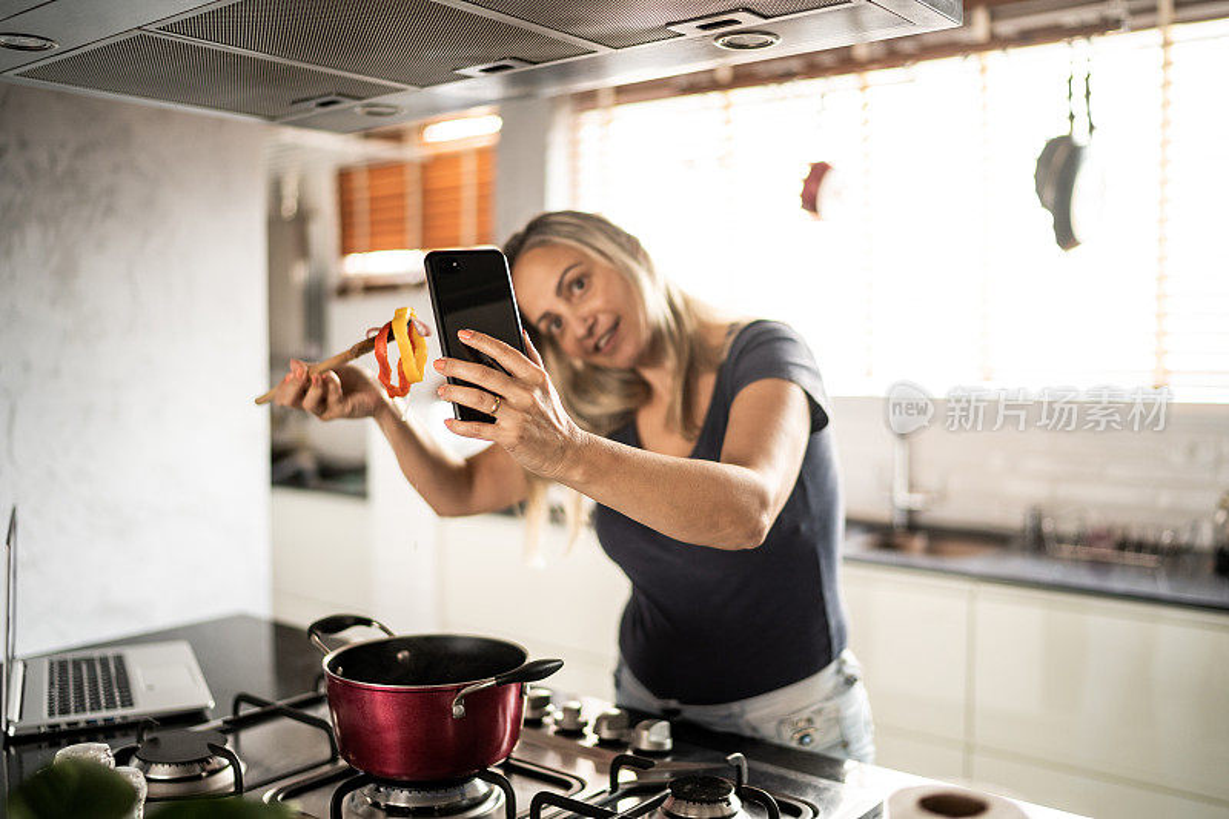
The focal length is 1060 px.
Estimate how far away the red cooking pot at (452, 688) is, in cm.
92.0
